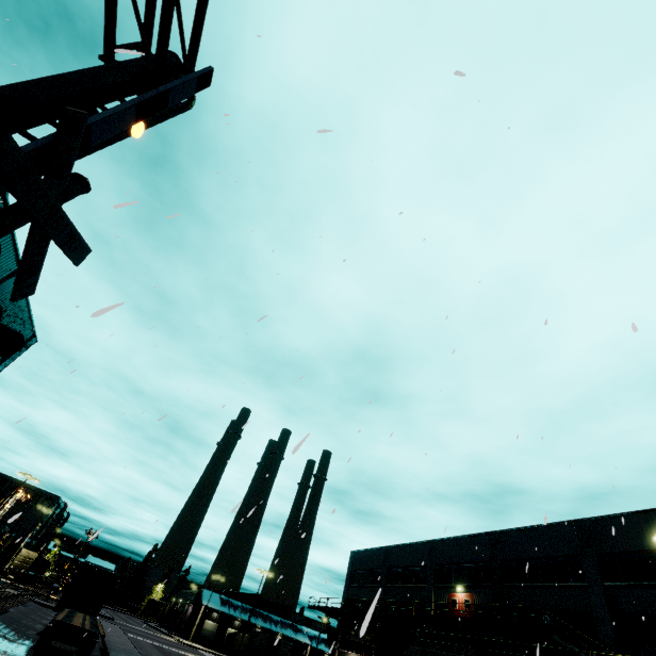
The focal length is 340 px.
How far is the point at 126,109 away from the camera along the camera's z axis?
3.57 m

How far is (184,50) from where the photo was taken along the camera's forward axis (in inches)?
220

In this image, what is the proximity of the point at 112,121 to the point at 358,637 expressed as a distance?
51.5 m

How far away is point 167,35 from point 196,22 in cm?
88

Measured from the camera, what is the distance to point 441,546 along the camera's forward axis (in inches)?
1381

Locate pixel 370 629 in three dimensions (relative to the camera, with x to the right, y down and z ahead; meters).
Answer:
(4.78, 33.75, 37.42)

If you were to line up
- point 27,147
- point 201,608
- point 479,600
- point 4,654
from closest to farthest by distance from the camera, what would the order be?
point 27,147, point 4,654, point 479,600, point 201,608

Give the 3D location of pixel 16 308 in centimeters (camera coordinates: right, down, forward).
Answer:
(-2123, -129, 2371)

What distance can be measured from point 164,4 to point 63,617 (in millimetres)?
22308

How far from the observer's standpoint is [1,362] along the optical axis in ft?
83.1

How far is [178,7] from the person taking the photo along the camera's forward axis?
4.93 meters

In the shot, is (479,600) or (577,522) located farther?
(479,600)

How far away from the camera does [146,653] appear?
2839cm

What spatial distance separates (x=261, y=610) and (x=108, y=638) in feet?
196

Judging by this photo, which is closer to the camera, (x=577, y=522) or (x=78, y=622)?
(x=78, y=622)

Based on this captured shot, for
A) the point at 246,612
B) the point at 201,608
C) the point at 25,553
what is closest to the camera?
the point at 25,553

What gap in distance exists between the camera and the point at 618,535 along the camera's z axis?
22899 millimetres

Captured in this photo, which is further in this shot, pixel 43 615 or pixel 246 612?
pixel 246 612

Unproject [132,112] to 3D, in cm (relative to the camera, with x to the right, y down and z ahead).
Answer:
(-207, -228, 369)

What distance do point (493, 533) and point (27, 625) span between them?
3622 centimetres

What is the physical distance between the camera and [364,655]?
3444 centimetres

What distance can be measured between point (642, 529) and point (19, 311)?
44.8 metres

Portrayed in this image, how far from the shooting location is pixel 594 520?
2456 cm
